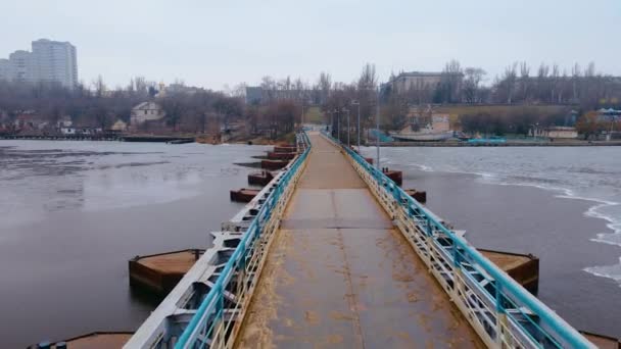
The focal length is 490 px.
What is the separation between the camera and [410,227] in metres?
10.7

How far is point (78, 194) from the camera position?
108ft

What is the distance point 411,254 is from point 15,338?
9.65 meters

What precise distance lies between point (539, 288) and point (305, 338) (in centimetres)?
1158

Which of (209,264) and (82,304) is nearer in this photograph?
(209,264)

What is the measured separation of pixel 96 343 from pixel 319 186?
39.2ft

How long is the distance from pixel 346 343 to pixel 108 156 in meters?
67.2

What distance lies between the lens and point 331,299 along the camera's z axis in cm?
710

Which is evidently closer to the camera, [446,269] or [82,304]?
[446,269]

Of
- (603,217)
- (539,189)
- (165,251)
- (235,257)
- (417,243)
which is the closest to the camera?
(235,257)

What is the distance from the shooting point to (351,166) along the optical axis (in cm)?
2905

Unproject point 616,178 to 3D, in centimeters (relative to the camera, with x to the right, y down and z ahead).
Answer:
(2611, 31, 4209)

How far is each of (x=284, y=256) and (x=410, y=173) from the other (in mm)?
37618

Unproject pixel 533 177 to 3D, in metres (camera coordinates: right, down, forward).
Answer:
(19.52, 0.22, 43.12)

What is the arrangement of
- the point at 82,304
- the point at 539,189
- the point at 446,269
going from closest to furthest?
the point at 446,269 → the point at 82,304 → the point at 539,189

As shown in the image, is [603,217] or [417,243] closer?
[417,243]

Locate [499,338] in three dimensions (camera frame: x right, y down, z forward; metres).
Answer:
(2.02, 1.75, 5.27)

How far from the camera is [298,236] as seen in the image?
11148mm

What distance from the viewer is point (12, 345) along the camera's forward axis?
11.6 meters

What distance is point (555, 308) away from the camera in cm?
1345

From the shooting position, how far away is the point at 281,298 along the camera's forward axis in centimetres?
712

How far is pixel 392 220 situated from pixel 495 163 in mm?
48696

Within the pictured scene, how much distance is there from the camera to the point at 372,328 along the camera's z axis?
242 inches
